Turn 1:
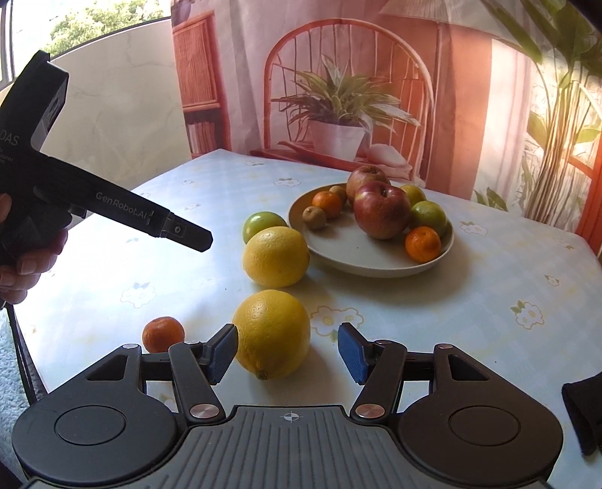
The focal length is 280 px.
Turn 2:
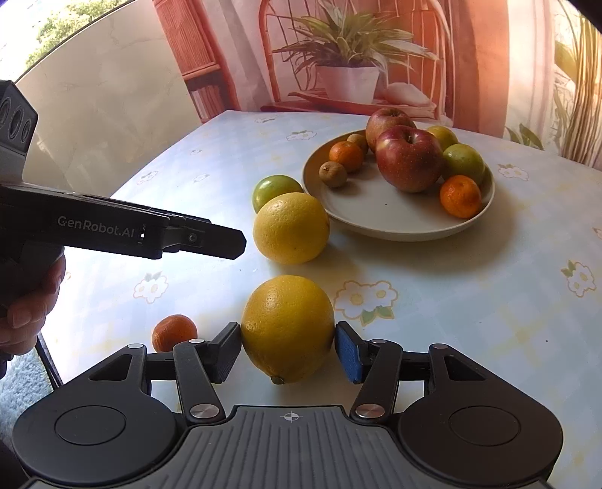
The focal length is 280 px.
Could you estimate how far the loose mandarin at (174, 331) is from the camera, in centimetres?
I'd estimate 18.1 centimeters.
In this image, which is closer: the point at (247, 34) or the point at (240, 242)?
The point at (240, 242) is closer.
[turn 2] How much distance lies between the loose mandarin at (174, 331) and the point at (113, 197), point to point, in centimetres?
Estimated: 40.1 centimeters.
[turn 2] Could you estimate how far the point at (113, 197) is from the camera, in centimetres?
44.6 centimeters, roughly.
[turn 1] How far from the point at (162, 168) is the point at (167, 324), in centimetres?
~100.9 centimeters
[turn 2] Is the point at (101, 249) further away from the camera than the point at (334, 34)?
no
